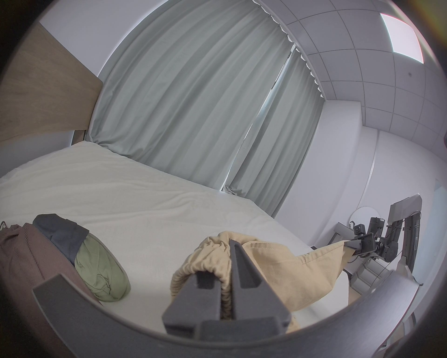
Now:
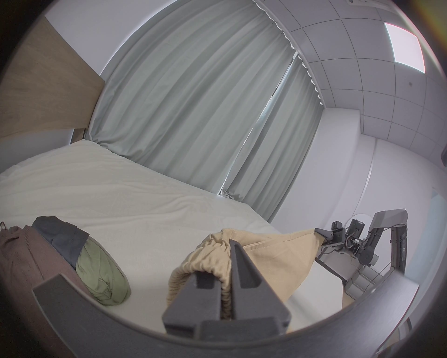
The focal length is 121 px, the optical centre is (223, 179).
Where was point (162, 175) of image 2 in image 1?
[164, 173]
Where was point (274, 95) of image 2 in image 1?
[273, 89]
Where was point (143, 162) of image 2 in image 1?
[145, 161]
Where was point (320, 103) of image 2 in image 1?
[321, 95]
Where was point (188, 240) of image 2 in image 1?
[190, 235]
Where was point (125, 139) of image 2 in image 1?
[125, 139]
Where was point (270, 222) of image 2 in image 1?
[274, 217]
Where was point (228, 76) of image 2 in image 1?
[226, 71]
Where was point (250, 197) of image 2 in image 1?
[253, 192]
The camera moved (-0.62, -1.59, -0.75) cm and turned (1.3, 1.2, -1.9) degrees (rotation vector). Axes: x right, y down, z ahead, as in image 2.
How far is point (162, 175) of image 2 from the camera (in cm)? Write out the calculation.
In image 1: (164, 173)
Lens distortion: small
Corrected for the turn = (164, 173) rotated by (-1.3, -1.2, 1.9) degrees = (161, 174)
Disparity in x = 161 - 162 = -1 px, too small to triangulate
Depth by eye ≈ 100.1 cm
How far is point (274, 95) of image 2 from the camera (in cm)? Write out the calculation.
In image 1: (273, 89)
Lens distortion: too large to triangulate
Depth by eye ≈ 129.0 cm
